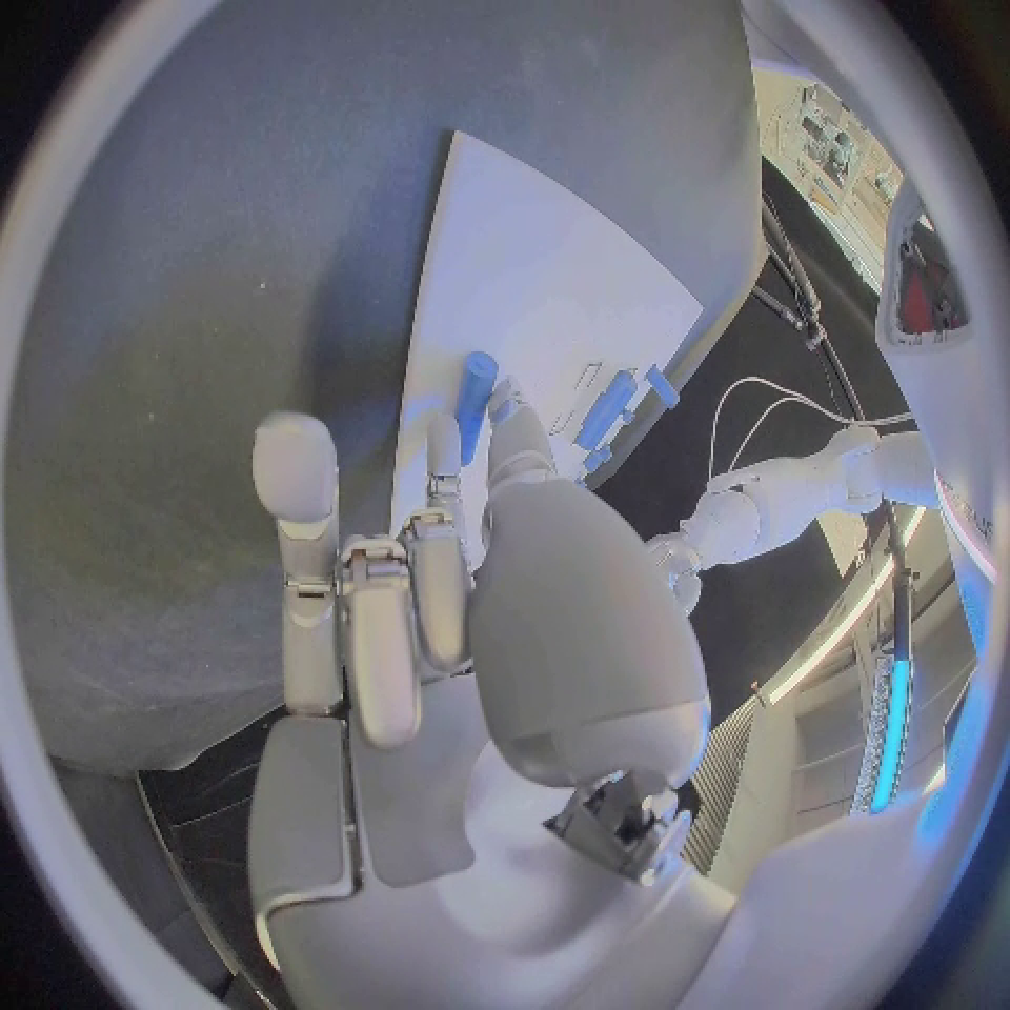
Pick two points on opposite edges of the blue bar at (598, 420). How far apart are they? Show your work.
True size ≈ 6.2 cm
Endpoints: (580, 447), (630, 377)
Size in the image = √((630 - 580)² + (447 - 377)²) = 86 px
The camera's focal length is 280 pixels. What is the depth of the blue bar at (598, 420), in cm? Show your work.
Distance = focal length × true size / size in the image = 280 × 6.2 / 86 = 20.2 cm
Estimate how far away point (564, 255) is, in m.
0.10
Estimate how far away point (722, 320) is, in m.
0.43
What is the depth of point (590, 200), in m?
0.09
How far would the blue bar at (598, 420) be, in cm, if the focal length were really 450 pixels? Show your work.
Distance = focal length × true size / size in the image = 450 × 6.2 / 86 = 32.4 cm
